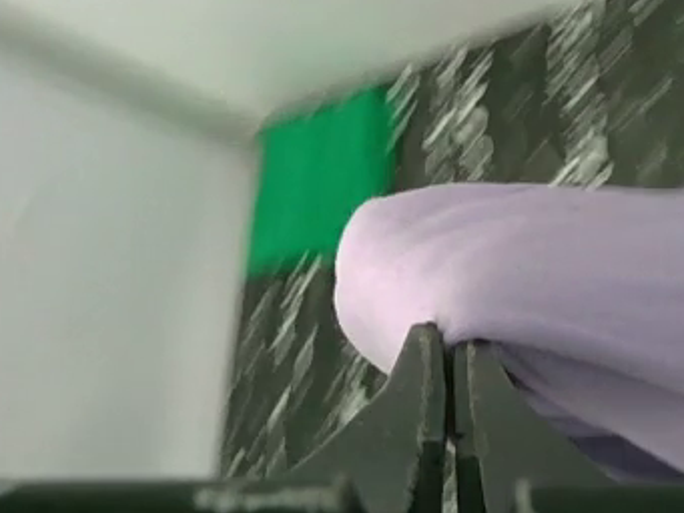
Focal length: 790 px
At what distance from the camera does the point at (620,123) appear? about 27.6 in
What depth does the camera see the point at (297,129) at? about 40.3 in
Which object lies further away from the lens, the point at (225,303) or the point at (277,59)? the point at (225,303)
How far into the scene is the point at (119,351), counting from the camera? about 39.9 in
